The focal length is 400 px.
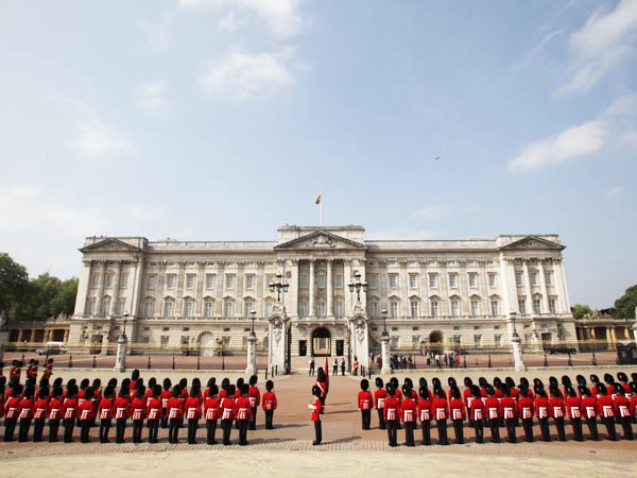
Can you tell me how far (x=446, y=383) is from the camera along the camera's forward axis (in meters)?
22.9

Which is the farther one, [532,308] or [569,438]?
[532,308]

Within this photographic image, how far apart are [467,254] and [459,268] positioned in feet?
7.79

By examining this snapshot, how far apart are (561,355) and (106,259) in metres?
58.8

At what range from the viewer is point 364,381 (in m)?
11.6

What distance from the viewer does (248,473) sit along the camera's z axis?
307 inches

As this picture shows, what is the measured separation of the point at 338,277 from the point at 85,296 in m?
34.8

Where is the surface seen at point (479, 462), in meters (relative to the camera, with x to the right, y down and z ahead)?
(3.45, 4.80, 8.51)

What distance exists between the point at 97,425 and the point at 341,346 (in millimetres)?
40135

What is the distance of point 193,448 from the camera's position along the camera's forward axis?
9789mm

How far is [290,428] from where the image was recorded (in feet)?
39.5

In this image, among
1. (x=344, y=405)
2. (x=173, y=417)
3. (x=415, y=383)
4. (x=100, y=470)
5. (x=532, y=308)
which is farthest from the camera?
(x=532, y=308)

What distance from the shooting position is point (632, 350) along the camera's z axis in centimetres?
2855

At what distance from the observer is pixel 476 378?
24.1m

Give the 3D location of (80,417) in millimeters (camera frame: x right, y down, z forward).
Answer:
(-6341, 4760, 10547)

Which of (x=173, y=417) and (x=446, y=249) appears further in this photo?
(x=446, y=249)

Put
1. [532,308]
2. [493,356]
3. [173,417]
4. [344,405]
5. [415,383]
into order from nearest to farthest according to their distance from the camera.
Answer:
[173,417]
[344,405]
[415,383]
[493,356]
[532,308]

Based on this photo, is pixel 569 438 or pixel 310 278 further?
pixel 310 278

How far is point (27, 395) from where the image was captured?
10609 millimetres

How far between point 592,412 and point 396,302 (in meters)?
45.4

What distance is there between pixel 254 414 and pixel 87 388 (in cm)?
463

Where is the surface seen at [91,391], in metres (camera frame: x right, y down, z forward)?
(-6.07, 4.08, 10.62)

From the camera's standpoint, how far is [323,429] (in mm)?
11852
